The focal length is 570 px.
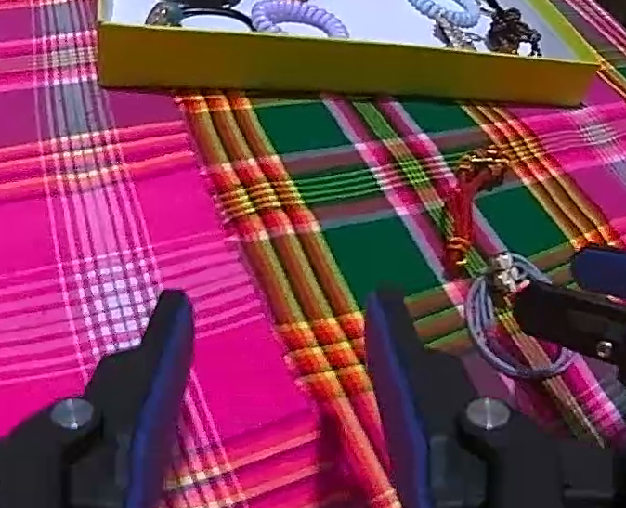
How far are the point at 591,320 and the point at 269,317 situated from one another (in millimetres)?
103

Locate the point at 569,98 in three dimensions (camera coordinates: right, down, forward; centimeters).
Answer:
(15.5, -8.7, 30.8)

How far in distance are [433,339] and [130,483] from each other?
0.469 feet

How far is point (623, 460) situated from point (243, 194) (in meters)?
0.171

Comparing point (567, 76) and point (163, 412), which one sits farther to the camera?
point (567, 76)

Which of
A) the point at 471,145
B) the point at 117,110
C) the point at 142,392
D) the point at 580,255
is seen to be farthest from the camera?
the point at 471,145

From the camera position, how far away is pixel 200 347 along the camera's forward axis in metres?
0.178

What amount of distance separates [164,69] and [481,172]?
150mm

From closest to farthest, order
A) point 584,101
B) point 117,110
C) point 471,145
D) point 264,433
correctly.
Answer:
1. point 264,433
2. point 117,110
3. point 471,145
4. point 584,101

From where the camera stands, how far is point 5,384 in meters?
0.152

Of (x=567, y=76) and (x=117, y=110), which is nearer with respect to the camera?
(x=117, y=110)

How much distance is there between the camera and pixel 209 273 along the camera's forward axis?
19.4 cm

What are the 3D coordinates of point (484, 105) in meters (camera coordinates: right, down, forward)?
(0.095, -0.079, 0.296)

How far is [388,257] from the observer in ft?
0.711

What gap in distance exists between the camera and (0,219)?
0.184 metres

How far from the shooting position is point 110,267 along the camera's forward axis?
186 mm

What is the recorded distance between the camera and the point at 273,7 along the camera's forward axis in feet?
0.931

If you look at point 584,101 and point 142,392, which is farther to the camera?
point 584,101

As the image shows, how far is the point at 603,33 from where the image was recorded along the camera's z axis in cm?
39.9

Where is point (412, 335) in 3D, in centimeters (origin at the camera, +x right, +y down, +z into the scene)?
(1.9, 1.6, 10.7)

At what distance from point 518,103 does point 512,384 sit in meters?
0.179

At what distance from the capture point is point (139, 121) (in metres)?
0.229

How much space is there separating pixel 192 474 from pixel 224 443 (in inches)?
0.53
